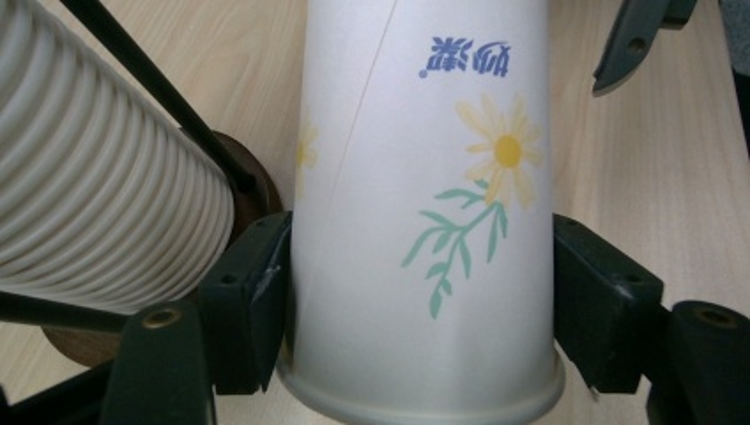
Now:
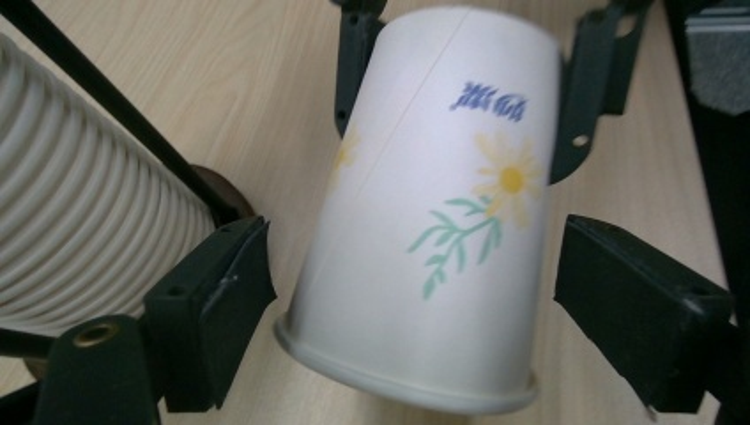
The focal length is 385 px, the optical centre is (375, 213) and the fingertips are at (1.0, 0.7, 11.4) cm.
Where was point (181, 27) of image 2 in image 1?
out of view
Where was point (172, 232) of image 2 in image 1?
[190, 200]
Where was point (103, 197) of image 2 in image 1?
[121, 161]
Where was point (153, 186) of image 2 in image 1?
[170, 152]
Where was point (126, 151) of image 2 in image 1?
[142, 112]
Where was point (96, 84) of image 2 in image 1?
[111, 34]
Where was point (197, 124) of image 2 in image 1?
[208, 88]
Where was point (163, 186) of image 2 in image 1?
[180, 152]
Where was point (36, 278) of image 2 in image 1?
[56, 243]
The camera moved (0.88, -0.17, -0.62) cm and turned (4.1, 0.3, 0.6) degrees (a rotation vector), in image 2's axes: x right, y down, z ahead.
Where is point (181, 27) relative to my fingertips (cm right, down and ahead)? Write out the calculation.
Same point in image 1: out of view, so can't triangulate
Depth ≈ 26.7 cm
Right of the camera ≈ -13.6 cm
Down from the camera ≈ -13.0 cm
From the fingertips = (right, down, depth) - fingertips = (-13.6, -13.0, 26.7) - (1.0, 0.7, 11.4) = (-14.6, -13.7, 15.3) cm
Would closing now pinch that exact spot? no
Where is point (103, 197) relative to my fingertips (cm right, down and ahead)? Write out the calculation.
Same point in image 1: (121, 161)
Lens distortion: small
Corrected for the turn = (121, 161) rotated by (-4.1, -0.3, -0.6) degrees = (119, 191)
Disparity in x = 119 - 103 = 16 px
Pixels from centre = 119 - 375 = -256 px
Depth = (focal length · move right - pixels from centre · move ahead) / disparity = (385 · 0.88 - (-256) · (-0.62)) / 16 = (338.8 - 158.72) / 16 = 180.08 / 16 = 11.3 cm
Right of the camera = (x - centre x) · depth / focal length = (103 - 375) · 11.3 / 385 = -8.0 cm
Down from the camera = (y - centre y) · depth / focal length = (197 - 213) · 11.3 / 385 = -0.5 cm
From the fingertips = (right, down, depth) - fingertips = (-8.0, -0.5, 11.3) - (1.0, 0.7, 11.4) = (-9.0, -1.2, -0.1) cm
Would closing now pinch that exact spot? no
